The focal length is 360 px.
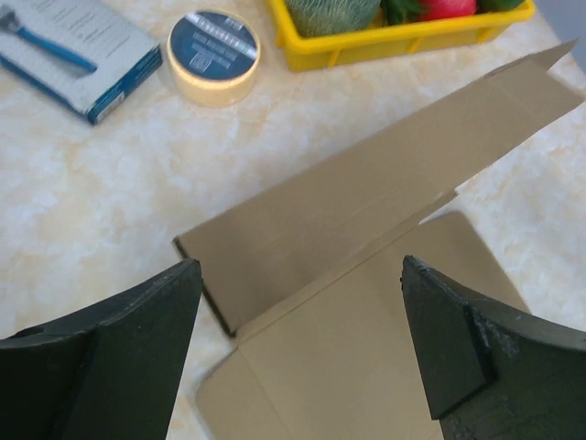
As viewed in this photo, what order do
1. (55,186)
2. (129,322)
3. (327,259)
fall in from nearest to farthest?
(129,322) → (327,259) → (55,186)

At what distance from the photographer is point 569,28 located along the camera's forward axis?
0.595 m

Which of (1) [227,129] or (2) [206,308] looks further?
(1) [227,129]

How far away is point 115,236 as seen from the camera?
356mm

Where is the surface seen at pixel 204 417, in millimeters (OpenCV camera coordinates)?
(-86, 182, 328)

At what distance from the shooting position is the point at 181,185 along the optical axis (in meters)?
0.384

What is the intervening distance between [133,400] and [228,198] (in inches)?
12.18

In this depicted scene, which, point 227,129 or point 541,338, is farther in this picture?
point 227,129

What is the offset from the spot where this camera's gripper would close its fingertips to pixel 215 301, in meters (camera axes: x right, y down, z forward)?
(-0.047, 0.026, 0.051)

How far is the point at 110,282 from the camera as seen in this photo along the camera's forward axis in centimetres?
34.3

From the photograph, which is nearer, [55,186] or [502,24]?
[55,186]

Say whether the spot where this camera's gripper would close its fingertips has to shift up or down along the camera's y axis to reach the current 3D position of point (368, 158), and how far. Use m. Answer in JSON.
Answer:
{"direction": "up", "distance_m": 0.062}

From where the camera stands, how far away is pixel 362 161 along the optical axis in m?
0.245

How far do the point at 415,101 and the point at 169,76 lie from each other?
1.036 feet

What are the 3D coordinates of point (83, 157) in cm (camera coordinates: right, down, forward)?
(-22.3, -6.6, 37.0)

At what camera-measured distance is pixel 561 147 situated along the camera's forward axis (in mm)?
516

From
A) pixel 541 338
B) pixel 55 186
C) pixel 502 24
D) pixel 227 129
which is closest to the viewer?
pixel 541 338

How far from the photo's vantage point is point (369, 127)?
0.454 metres

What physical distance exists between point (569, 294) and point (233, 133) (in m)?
0.463

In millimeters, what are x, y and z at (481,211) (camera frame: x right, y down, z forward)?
(235, -12, 455)

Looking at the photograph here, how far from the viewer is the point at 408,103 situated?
479 mm

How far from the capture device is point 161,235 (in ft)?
1.199

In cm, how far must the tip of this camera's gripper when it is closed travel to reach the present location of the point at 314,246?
7.0

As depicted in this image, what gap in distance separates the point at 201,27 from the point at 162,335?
1.273 feet

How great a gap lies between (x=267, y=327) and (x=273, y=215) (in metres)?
0.178

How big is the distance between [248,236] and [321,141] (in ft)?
0.820

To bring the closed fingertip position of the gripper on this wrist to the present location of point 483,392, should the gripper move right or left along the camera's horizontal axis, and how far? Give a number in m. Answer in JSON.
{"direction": "right", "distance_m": 0.042}
